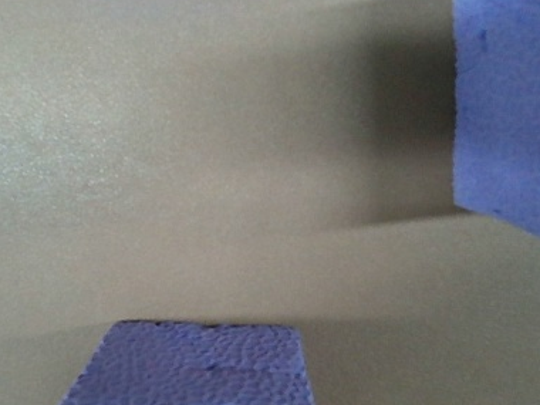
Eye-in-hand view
Q1. Estimate how far from the lens the point at [181, 235] is.
A1. 16.6 centimetres

Q2. Kindly provide the distance between the point at [505, 394] and the point at [509, 252].
A2. 4.7 centimetres

Q3. Let me know the depth of the point at [338, 10].
A3. 15.8 centimetres

Q4. What's the range from the camera to the point at [166, 19]?
A4. 15.7 centimetres

Q5. how far between the point at [181, 235] and the point at [12, 377]
A5. 7.6 centimetres

Q6. How far away does the point at [532, 313] sit from the point where this was shot?
A6. 17.2 centimetres

